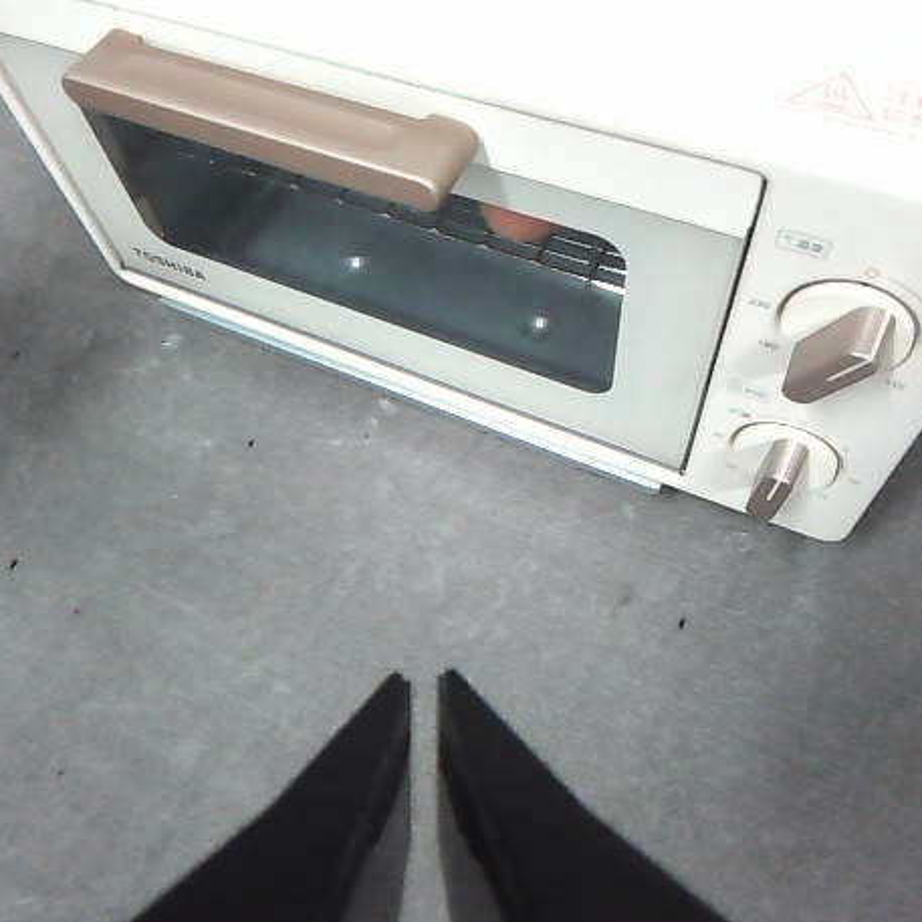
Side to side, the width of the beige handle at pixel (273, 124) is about 2.5cm.
